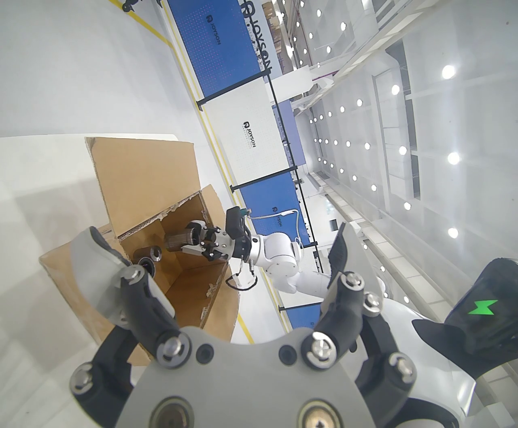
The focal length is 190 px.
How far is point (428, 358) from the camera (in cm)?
35.8
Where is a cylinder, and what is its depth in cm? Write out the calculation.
Position in the image: (173, 241)
Edges: (164, 244), (198, 235)
Apparent size = √((198 - 164)² + (244 - 235)²) = 35 px
Real size ≈ 8.9 cm
Distance = focal length × real size / apparent size = 190 × 8.9 / 35 = 48.3 cm
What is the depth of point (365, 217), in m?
6.777
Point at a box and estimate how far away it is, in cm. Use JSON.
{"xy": [148, 180], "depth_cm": 30.0}
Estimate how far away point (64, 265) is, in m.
0.275
